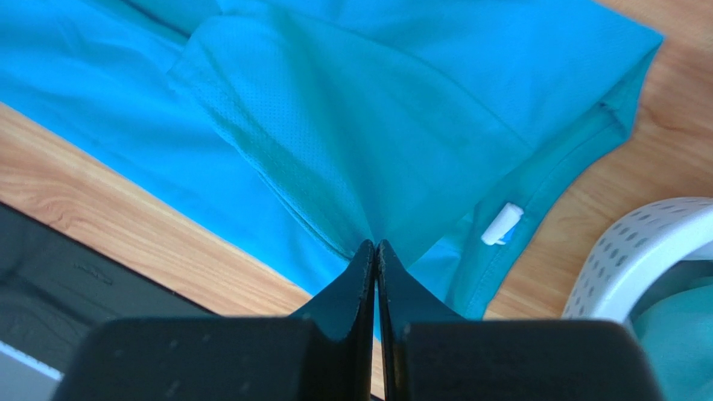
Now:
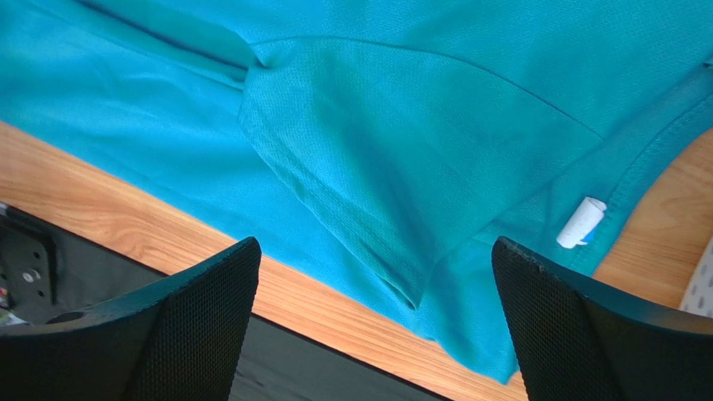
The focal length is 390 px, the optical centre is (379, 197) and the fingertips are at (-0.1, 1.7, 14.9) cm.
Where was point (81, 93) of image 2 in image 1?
[42, 49]
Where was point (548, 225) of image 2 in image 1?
[475, 226]
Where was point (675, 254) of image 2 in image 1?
[563, 264]
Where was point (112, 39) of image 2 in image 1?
[90, 3]
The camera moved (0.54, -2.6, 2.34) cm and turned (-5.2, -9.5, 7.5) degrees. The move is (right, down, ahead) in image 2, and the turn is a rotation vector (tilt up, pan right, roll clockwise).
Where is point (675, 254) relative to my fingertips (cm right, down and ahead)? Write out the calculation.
In image 1: (563, 264)
Lens distortion: small
Without the rotation = (563, 264) rotated by (5.2, 9.5, -7.5) degrees = (653, 202)
Parallax in y = 202 - 254 = -52 px
Pixels from centre = 202 - 197 = 5 px
Depth = (focal length · move down - pixels from centre · move ahead) / parallax = (390 · (-2.6) - 5 · 2.34) / (-52) = (-1014 - 11.7) / (-52) = -1025.7 / (-52) = 19.7 cm
Right of the camera = (x - centre x) · depth / focal length = (675 - 379) · 19.7 / 390 = 15.0 cm
Down from the camera = (y - centre y) · depth / focal length = (254 - 197) · 19.7 / 390 = 2.9 cm
Offset = (right, down, depth) - fingertips = (15.0, 2.9, 19.7) - (-0.1, 1.7, 14.9) = (15.1, 1.2, 4.8) cm
Between the fingers? no
